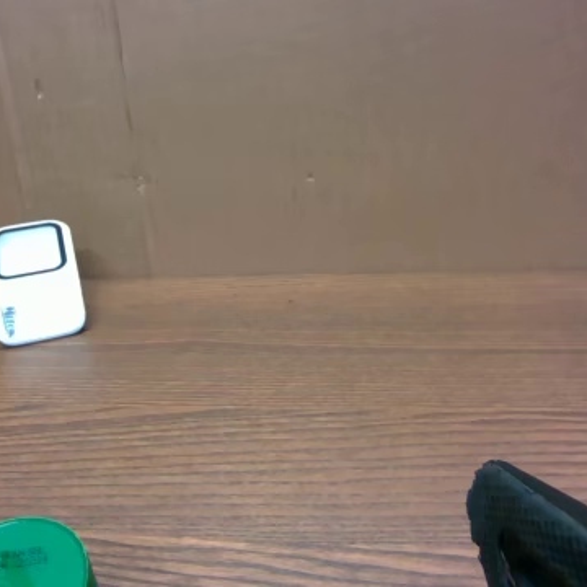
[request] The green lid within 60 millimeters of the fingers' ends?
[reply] no
